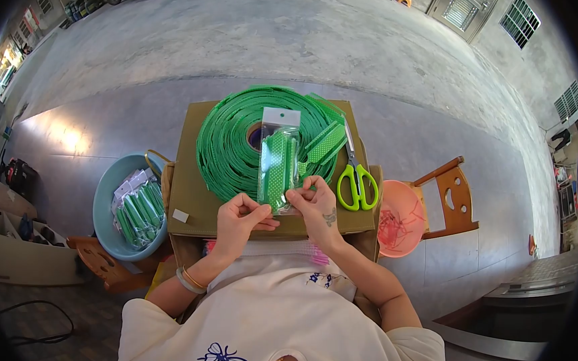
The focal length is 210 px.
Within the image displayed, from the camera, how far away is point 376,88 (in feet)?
4.056

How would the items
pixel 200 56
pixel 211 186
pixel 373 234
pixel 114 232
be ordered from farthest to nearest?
pixel 200 56 → pixel 114 232 → pixel 373 234 → pixel 211 186

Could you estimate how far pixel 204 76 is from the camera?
3.702 feet

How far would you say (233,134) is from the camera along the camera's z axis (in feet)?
1.327

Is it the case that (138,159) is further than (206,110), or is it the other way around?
(138,159)

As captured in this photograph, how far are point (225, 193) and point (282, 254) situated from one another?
15.7 centimetres

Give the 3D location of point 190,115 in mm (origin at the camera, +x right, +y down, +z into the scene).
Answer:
(-256, -169, 472)

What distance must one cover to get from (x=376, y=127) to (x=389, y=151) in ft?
0.552

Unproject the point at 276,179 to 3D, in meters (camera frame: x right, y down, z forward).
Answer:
(-0.020, -0.002, 0.335)

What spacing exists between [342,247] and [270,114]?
261 millimetres

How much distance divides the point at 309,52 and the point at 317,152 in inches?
49.71

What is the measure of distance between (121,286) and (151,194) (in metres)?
0.301

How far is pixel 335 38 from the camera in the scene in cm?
139.1

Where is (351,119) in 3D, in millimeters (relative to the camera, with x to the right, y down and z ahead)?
(165, -158, 506)

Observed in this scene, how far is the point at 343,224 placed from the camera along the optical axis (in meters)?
0.423

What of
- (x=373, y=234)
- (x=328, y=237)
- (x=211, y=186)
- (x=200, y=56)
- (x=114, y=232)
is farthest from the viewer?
(x=200, y=56)

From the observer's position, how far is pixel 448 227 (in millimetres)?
539

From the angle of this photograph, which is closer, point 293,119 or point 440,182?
point 293,119

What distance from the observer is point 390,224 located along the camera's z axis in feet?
2.141

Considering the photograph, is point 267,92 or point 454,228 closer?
point 267,92

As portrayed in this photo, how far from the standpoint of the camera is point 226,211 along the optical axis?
0.303m

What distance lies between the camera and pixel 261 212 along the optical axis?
315mm

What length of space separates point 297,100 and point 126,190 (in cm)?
60.4
